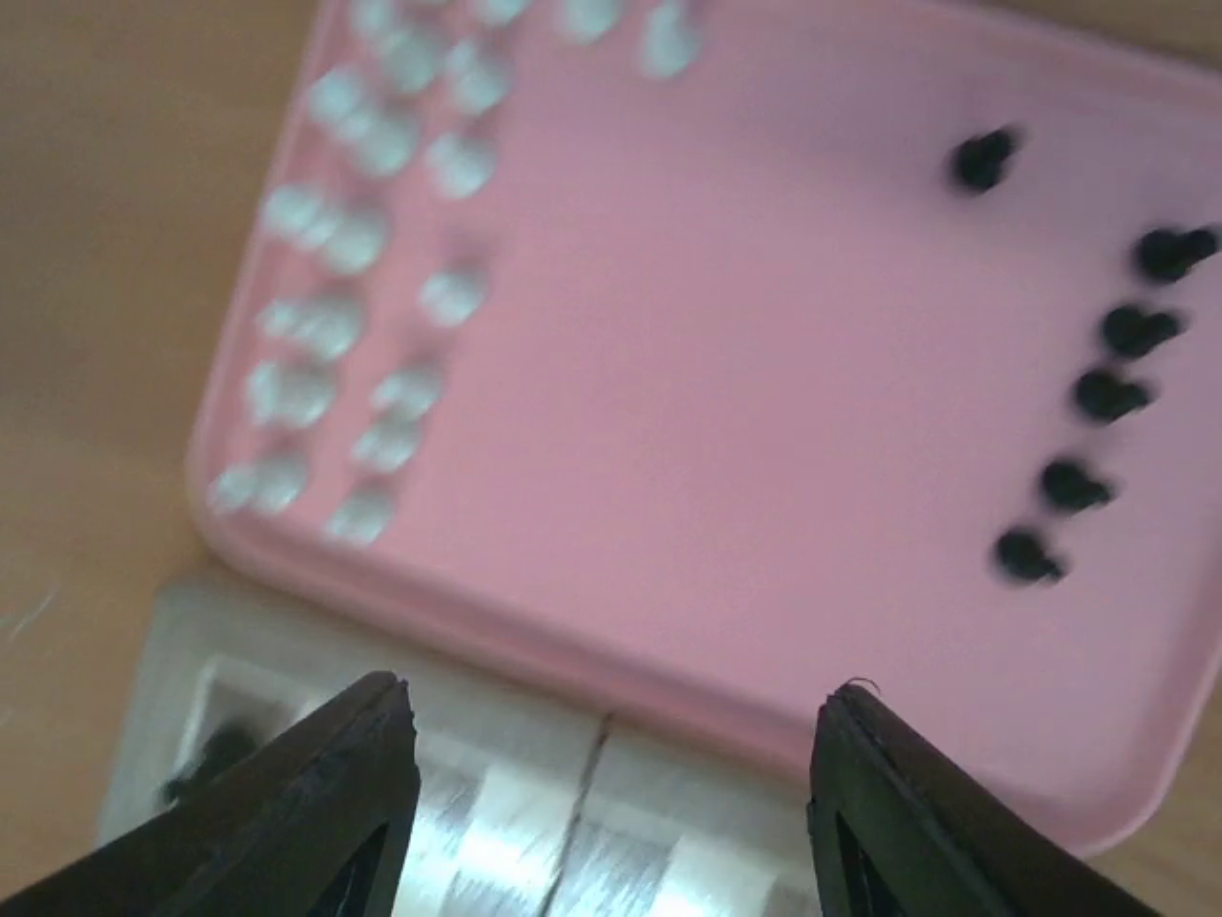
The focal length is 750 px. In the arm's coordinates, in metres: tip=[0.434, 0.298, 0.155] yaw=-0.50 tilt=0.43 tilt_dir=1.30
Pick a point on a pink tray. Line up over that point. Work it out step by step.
Pink tray: at (745, 425)
Where the gripper would land: (670, 554)
Offset right in the picture ≈ 0.022 m
Offset up in the picture ≈ 0.039 m
Picture right, in the arm's axes = (cos(yaw), sin(yaw)) = (cos(-0.50), sin(-0.50)) = (0.878, -0.479)
Picture up, in the arm's axes = (-sin(yaw), cos(yaw)) = (0.479, 0.878)
Move = offset right · picture right + offset up · picture up = 0.022 · (0.878, -0.479) + 0.039 · (0.479, 0.878) = (0.038, 0.024) m
Goal = tip + move = (0.434, 0.298) + (0.038, 0.024) = (0.472, 0.322) m
Distance to move = √(0.038² + 0.024²) = 0.045 m
Already lined up (within 0.02 m)? 0.045 ≥ 0.02, so no
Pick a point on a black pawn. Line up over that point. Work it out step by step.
Black pawn: at (1169, 253)
Where the gripper would land: (670, 554)
Offset right in the picture ≈ 0.140 m
Offset up in the picture ≈ 0.088 m
Picture right, in the arm's axes = (cos(yaw), sin(yaw)) = (cos(-0.50), sin(-0.50)) = (0.878, -0.479)
Picture up, in the arm's axes = (-sin(yaw), cos(yaw)) = (0.479, 0.878)
Move = offset right · picture right + offset up · picture up = 0.140 · (0.878, -0.479) + 0.088 · (0.479, 0.878) = (0.165, 0.010) m
Goal = tip + move = (0.434, 0.298) + (0.165, 0.010) = (0.599, 0.308) m
Distance to move = √(0.165² + 0.010²) = 0.165 m
Already lined up (within 0.02 m)? 0.165 ≥ 0.02, so no
